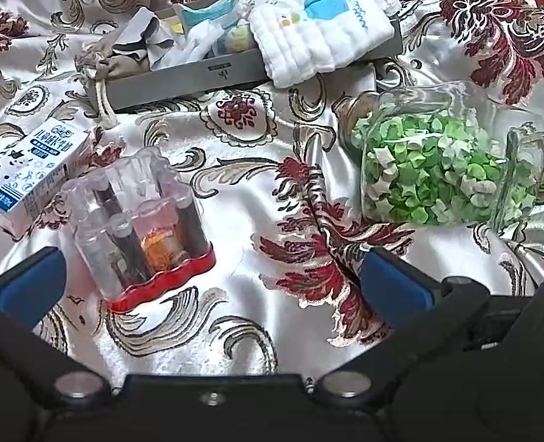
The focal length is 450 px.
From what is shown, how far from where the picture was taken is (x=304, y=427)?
5.6 centimetres

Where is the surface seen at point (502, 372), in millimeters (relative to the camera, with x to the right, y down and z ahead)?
(36, 24, 62)

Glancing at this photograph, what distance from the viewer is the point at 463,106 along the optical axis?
1.204ft

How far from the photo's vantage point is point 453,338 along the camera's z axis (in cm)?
7.8

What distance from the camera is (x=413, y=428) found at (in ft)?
0.175

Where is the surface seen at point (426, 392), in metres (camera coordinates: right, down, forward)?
(0.022, 0.025, 0.060)

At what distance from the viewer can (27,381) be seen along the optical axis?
59 mm

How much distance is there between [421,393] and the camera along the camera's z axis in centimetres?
6.0

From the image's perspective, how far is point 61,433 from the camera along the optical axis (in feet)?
0.163

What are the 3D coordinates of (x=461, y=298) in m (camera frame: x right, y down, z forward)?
(0.041, 0.017, 0.092)

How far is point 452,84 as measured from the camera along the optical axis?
0.388 meters

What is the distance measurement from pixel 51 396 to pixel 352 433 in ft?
0.136

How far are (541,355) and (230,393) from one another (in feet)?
0.165

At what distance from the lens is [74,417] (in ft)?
0.174
